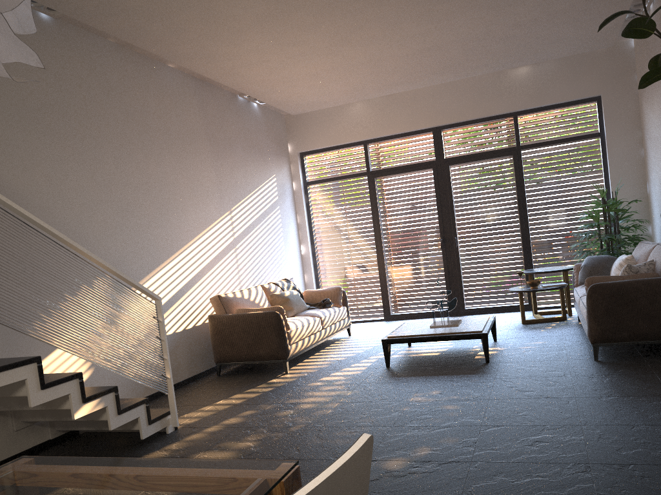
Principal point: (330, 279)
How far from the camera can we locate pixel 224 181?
290 inches

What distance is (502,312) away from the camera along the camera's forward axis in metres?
8.60

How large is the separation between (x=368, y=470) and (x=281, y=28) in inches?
206

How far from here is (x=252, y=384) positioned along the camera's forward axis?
19.0 ft

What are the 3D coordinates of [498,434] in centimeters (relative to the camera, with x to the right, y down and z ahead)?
(104, 97, 354)

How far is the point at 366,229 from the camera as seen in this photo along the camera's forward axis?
30.5ft

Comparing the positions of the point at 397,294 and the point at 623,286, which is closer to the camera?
the point at 623,286

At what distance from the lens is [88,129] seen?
17.0 ft

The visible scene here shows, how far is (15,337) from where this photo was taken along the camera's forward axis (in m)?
4.26

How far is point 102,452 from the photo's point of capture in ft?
13.6

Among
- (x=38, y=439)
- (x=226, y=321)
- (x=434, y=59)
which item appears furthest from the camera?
(x=434, y=59)

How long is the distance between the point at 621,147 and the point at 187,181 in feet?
18.9

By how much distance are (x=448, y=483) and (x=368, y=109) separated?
7023 millimetres

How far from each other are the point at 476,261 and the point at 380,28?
4110mm

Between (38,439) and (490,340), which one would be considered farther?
(490,340)

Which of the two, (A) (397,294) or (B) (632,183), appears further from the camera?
(A) (397,294)

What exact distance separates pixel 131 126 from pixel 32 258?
2.80 metres

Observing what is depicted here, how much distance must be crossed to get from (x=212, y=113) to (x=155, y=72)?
3.69 feet

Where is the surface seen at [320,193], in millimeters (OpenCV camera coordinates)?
(-166, -1428, 9494)

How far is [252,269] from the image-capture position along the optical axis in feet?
25.7

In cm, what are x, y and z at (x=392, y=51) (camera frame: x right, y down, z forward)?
(70, -260, 652)

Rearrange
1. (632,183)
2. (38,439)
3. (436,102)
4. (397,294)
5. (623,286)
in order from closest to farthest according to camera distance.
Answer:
1. (38,439)
2. (623,286)
3. (632,183)
4. (436,102)
5. (397,294)

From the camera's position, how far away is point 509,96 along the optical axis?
8193mm
